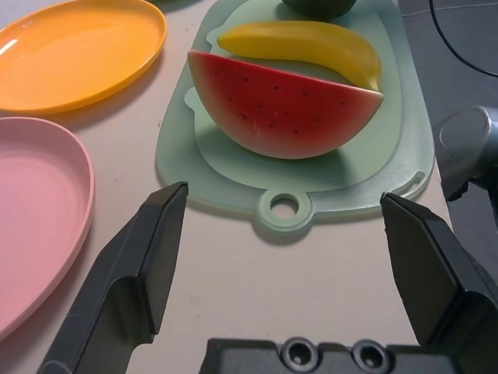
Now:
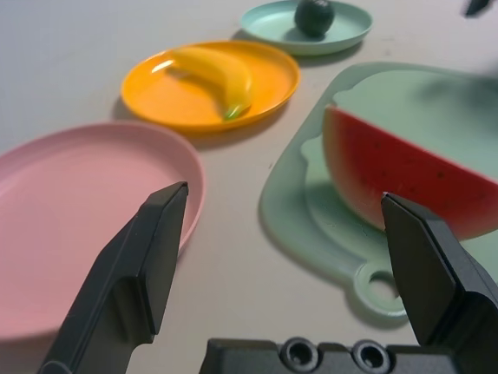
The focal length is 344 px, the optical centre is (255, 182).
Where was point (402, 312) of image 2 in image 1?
[303, 225]
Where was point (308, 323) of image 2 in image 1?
[225, 261]
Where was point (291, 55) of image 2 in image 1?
[153, 2]
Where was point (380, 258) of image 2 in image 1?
[277, 183]
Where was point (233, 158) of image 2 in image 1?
[119, 127]
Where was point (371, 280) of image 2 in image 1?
[272, 205]
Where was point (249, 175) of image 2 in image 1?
[139, 140]
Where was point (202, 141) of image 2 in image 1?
[79, 118]
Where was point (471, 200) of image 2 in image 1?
[335, 109]
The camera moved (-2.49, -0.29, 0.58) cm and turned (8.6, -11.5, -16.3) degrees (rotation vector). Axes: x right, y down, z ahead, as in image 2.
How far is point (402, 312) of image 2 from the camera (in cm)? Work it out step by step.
Same point in image 1: (303, 225)
Lens distortion: small
Corrected for the turn = (303, 225) rotated by (-8.6, 11.5, 16.3) degrees = (355, 305)
Parallax in x = 355 − 402 = -47 px
Pixels from centre = 355 − 255 = 100 px
Depth = (focal length × move right − pixels from centre × move ahead) / parallax = (344 × (-2.49) − 100 × 0.58) / (-47) = (-856.56 − 58) / (-47) = -914.56 / (-47) = 19.5 cm
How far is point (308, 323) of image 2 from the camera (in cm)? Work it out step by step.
Same point in image 1: (225, 261)
Lens distortion: small
Corrected for the turn = (225, 261) rotated by (-8.6, 11.5, 16.3) degrees = (264, 314)
Parallax in x = 264 − 308 = -44 px
Pixels from centre = 264 − 255 = 9 px
Depth = (focal length × move right − pixels from centre × move ahead) / parallax = (344 × (-2.49) − 9 × 0.58) / (-44) = (-856.56 − 5.22) / (-44) = -861.78 / (-44) = 19.6 cm
